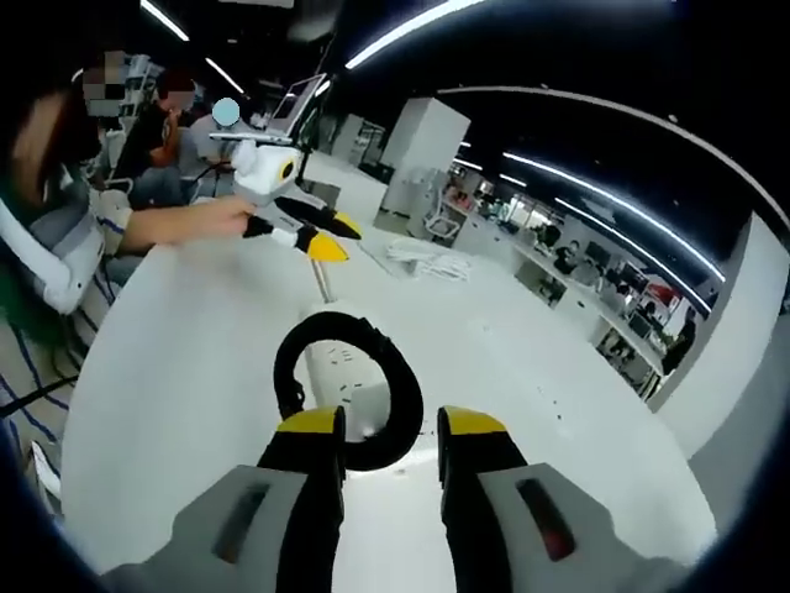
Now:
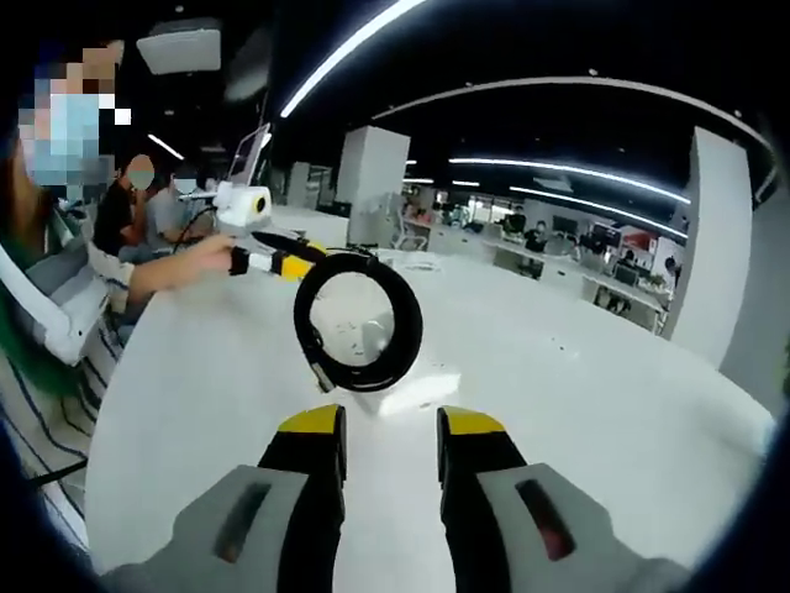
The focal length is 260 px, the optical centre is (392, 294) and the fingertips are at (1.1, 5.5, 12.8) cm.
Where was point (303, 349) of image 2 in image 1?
[279, 406]
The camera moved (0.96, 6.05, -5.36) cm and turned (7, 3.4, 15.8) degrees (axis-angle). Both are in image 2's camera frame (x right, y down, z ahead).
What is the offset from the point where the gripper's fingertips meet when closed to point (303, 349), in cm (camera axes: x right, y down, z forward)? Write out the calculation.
Match in image 1: (279, 406)
Lens distortion: too large to triangulate
Estimated depth: about 18.3 cm
Right of the camera: about -6.7 cm
Down from the camera: about 4.1 cm
Offset = (right, down, depth) - fingertips = (-6.7, 4.1, 18.3) - (1.1, 5.5, 12.8) = (-7.8, -1.4, 5.5) cm
Between the fingers? no
